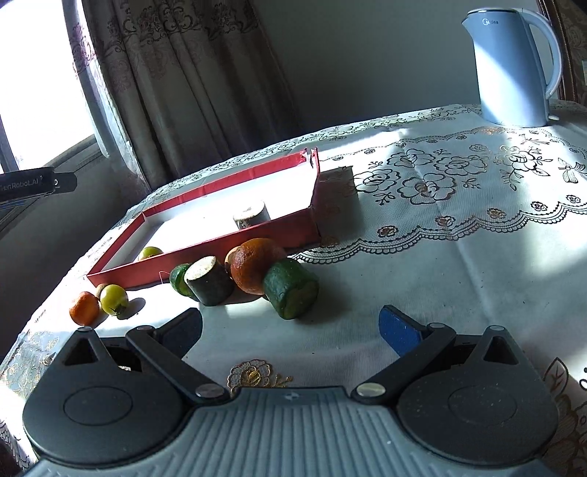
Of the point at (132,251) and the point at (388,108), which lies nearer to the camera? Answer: the point at (132,251)
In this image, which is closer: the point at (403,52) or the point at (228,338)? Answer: the point at (228,338)
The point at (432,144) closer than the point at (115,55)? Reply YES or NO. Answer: YES
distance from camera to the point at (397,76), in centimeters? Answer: about 97.2 cm
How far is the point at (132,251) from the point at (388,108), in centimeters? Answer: about 116.3 cm
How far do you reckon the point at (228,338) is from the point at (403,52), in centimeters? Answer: about 125.4 cm
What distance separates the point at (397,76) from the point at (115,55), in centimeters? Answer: about 110.7 cm
